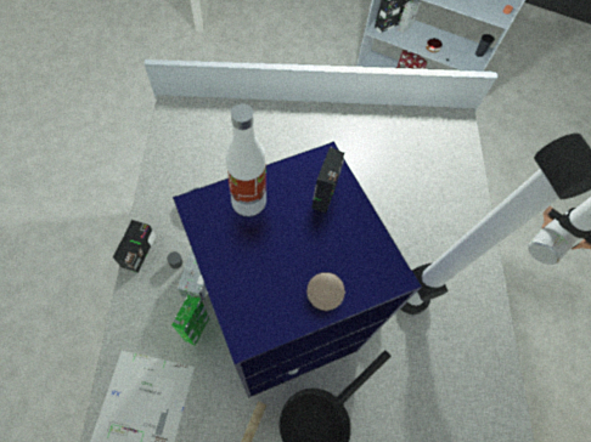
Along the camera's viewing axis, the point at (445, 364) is 48in out.
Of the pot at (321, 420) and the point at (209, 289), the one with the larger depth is the pot at (321, 420).
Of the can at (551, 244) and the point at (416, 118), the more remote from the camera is the point at (416, 118).
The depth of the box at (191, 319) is 41in.
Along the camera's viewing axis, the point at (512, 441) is 45in out.
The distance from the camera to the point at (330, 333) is 34in.
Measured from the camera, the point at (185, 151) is 58in away.
